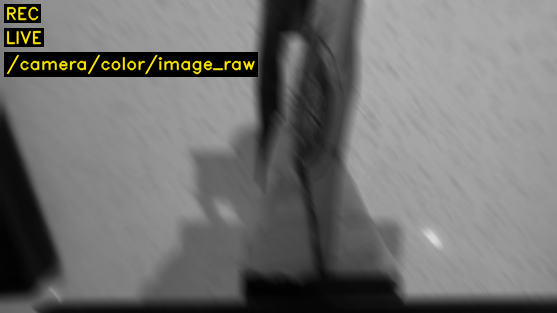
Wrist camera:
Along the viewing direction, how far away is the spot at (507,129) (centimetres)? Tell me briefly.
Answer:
Around 12.7 cm.
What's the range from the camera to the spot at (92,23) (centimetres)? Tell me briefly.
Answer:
Its depth is about 12.9 cm.
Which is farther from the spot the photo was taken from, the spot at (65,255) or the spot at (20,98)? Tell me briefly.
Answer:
The spot at (65,255) is farther.
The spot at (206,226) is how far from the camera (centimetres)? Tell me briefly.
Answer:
It's 15.1 cm away.
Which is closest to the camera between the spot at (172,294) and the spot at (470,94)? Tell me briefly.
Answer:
It looks like the spot at (470,94) is nearer.
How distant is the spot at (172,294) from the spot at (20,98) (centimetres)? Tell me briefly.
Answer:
Somewhere around 13.1 cm.
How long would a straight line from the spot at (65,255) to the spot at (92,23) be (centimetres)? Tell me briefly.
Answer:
12.9 cm
